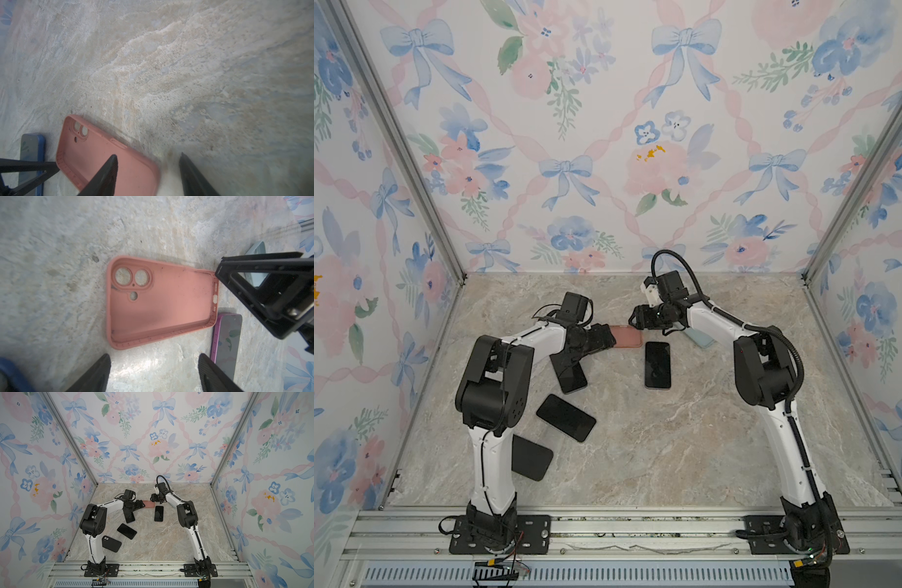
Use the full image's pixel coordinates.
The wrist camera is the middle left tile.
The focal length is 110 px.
1. Find the true width of the pink silicone phone case @ (160, 304).
0.078 m.
2. Could you tell me how far apart the pink silicone phone case @ (160, 304) and the purple-edged phone @ (226, 336) really are?
0.137 m.
3. For the purple-edged phone @ (226, 336) and the pink silicone phone case @ (160, 304), which is farther from the camera?
The purple-edged phone.
